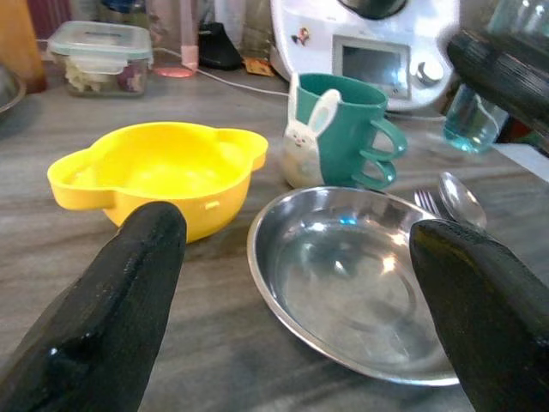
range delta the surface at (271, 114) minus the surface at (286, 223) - 0.225 m
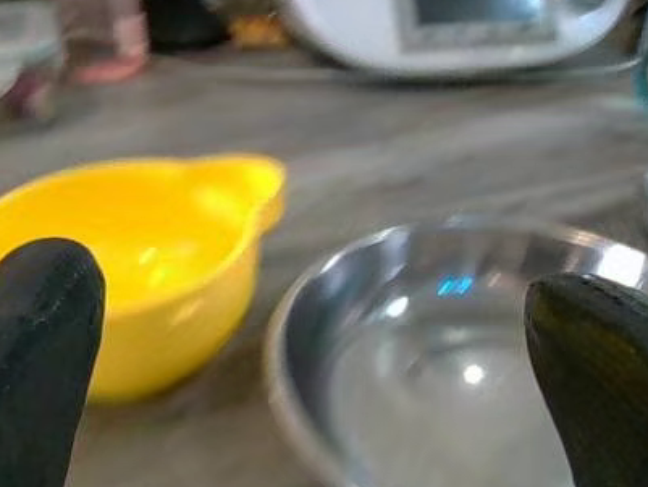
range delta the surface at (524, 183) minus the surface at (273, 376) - 0.179 m
